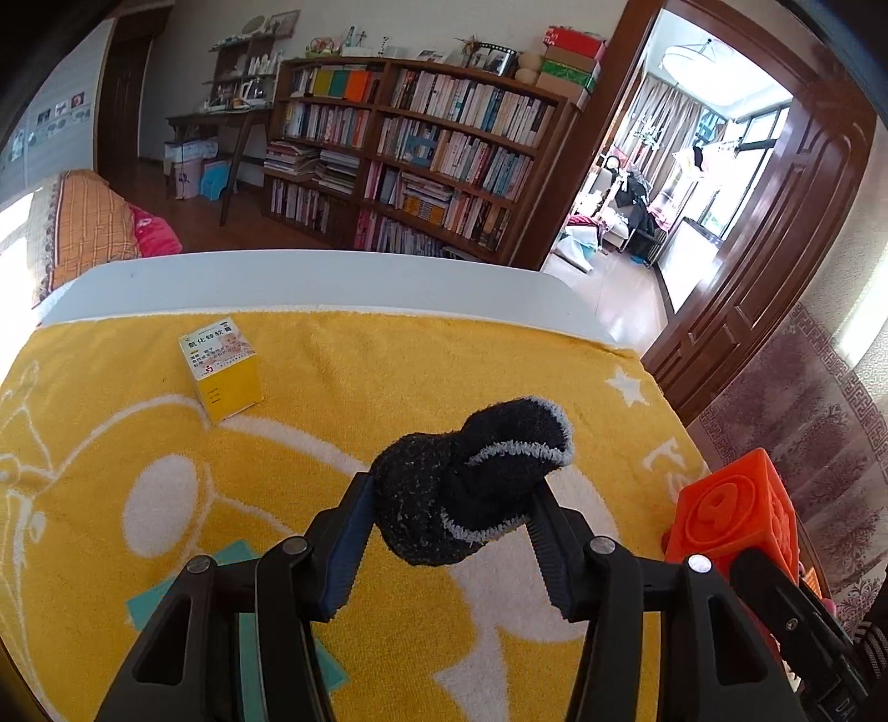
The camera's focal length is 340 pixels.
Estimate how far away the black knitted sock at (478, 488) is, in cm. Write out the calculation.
Real size ≈ 3.9 cm
Endpoints: (457, 429), (496, 539)
Size in the image = √((496 - 457)² + (539 - 429)²) = 117 px
Distance = focal length × real size / size in the image = 340 × 3.9 / 117 = 11.3 cm
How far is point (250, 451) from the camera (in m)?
0.192
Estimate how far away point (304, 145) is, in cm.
143.5
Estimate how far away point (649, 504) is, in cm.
24.8
